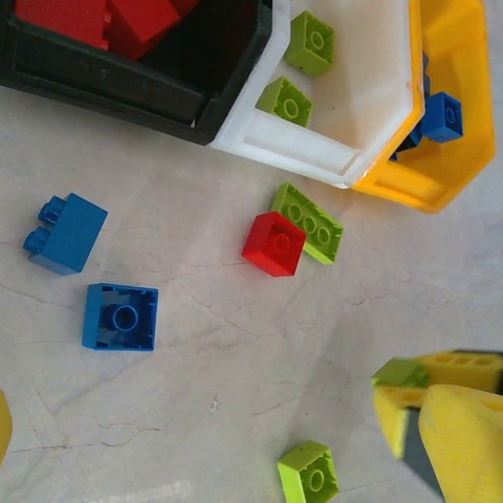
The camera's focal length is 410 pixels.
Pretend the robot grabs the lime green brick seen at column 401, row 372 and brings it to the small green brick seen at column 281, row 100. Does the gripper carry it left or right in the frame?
Left.
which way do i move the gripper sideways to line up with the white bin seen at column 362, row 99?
Right.
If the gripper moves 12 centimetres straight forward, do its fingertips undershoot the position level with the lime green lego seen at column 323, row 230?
Yes.
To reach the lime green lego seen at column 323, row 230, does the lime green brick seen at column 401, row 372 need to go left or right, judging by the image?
Left.
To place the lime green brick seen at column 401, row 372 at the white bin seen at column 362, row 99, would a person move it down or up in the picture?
Up.
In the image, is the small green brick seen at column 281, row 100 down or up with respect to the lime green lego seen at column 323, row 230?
Up.
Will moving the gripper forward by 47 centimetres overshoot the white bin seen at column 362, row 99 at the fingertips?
Yes.
